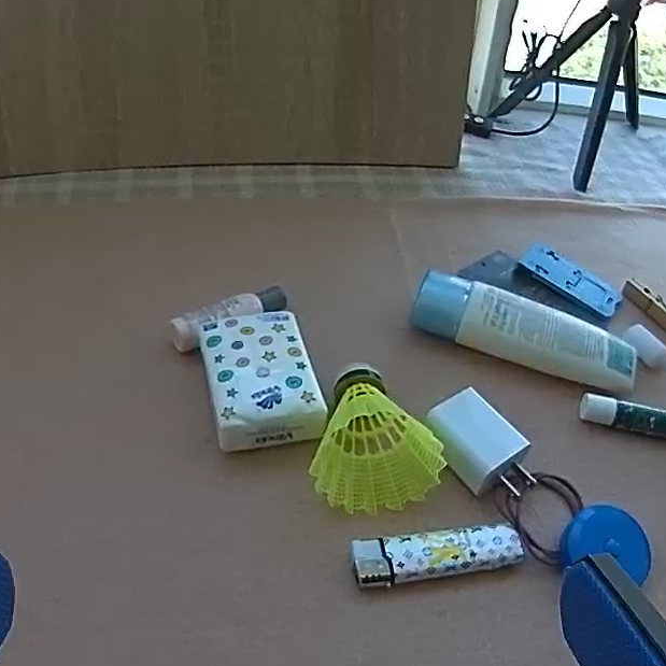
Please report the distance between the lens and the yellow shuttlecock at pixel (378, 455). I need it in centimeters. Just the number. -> 30.0
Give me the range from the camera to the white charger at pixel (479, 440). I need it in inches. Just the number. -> 12.6
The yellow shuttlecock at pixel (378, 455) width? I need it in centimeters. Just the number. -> 5.5
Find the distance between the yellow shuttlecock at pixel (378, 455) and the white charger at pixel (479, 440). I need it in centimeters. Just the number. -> 5.7
